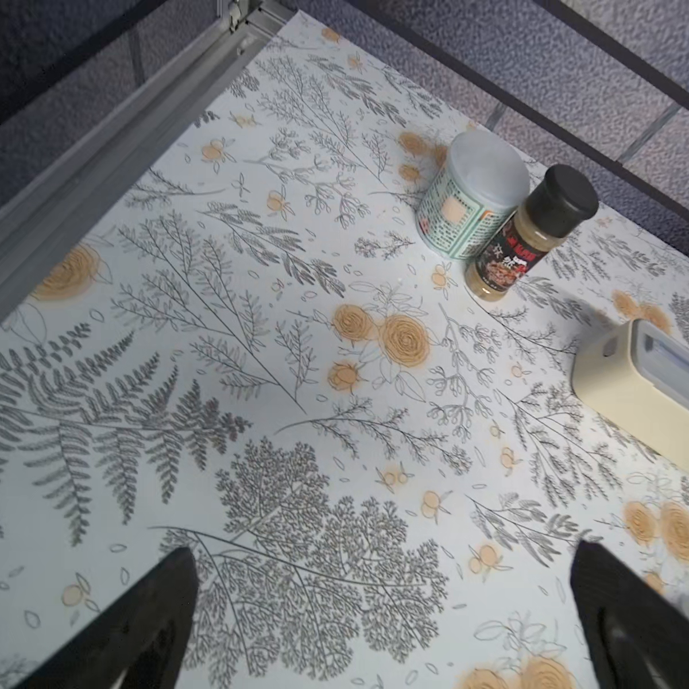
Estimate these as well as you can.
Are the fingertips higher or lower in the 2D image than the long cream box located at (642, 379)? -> Lower.
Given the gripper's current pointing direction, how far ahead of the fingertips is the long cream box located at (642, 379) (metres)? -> 0.171 m.
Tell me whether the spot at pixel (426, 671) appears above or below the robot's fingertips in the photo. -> Below.
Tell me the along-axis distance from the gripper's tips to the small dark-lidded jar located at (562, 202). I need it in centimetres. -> 19.0 cm.
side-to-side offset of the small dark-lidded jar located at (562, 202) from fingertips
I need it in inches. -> Right 4.4 in.
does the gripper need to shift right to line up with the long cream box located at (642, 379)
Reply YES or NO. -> YES.
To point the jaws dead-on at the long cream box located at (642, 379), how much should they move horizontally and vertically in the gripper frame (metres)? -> Right 0.184 m; down 0.057 m.
